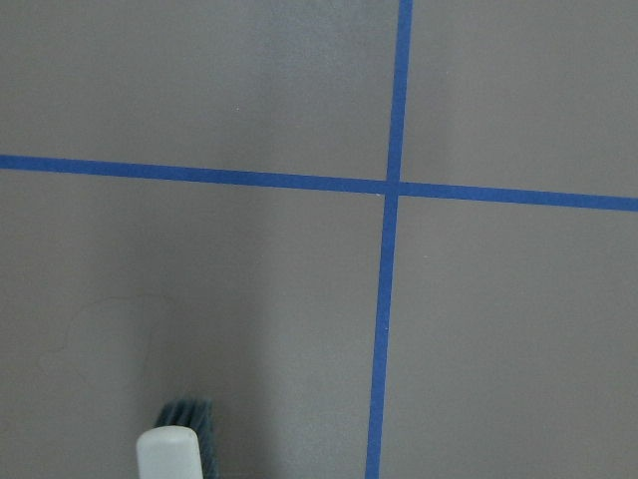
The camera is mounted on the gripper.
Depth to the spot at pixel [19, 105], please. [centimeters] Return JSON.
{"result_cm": 32.8}
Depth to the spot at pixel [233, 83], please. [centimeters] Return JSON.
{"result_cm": 33.1}
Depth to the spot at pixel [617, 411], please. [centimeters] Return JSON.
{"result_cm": 34.2}
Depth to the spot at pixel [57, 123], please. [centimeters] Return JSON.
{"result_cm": 32.9}
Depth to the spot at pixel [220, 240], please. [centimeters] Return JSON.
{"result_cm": 33.3}
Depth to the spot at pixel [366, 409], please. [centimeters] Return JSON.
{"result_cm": 33.7}
